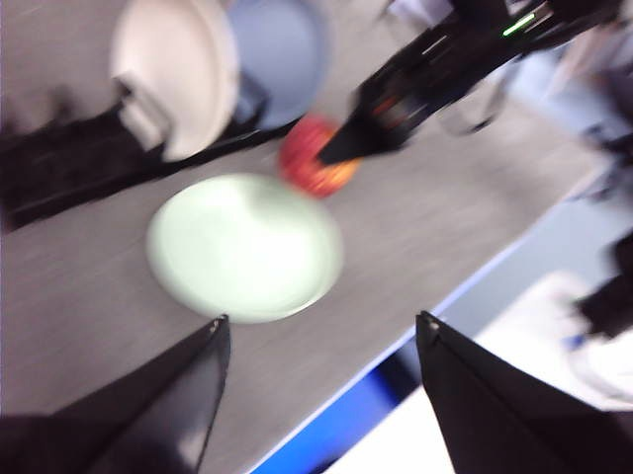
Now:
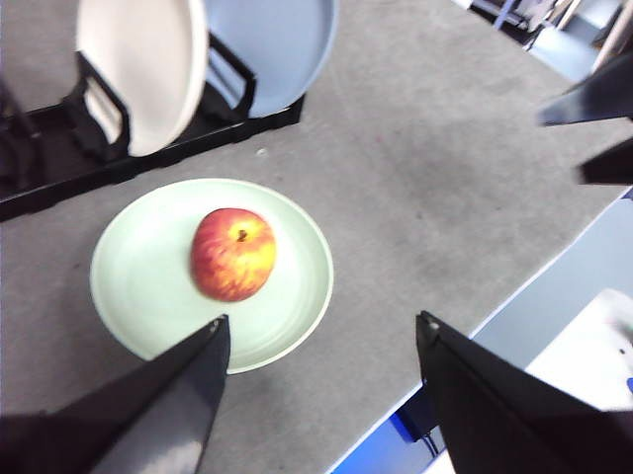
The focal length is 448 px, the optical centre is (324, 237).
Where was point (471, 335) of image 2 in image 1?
[444, 302]
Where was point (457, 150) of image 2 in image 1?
[434, 156]
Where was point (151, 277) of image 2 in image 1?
[194, 254]
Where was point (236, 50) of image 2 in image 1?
[253, 71]
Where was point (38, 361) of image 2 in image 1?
[113, 315]
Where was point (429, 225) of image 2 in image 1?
[411, 217]
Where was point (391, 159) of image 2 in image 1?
[379, 163]
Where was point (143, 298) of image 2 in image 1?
[189, 269]
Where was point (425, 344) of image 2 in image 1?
on the gripper
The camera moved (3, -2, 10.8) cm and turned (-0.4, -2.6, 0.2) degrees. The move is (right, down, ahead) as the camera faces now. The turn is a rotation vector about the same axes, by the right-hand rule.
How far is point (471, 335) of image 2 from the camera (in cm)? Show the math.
In image 1: (444, 302)
Lens distortion: small
With the camera's turn undone = (444, 302) rotated by (0.4, 2.6, -0.2) degrees = (466, 299)
Parallax in y = 299 − 335 = -36 px
Pixels from centre = 299 − 237 = 62 px
Depth = (focal length × move down − pixels from centre × move ahead) ÷ parallax = (448 × (-2) − 62 × 10.8) ÷ (-36) = (-896 − 669.6) ÷ (-36) = -1565.6 ÷ (-36) = 43.5 cm
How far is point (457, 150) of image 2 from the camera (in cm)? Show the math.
In image 1: (434, 156)
Lens distortion: small
With the camera's turn undone = (434, 156) rotated by (0.4, 2.6, -0.2) degrees = (456, 151)
Parallax in x = 456 − 457 = -1 px, too small to triangulate
Depth ≈ 60.5 cm
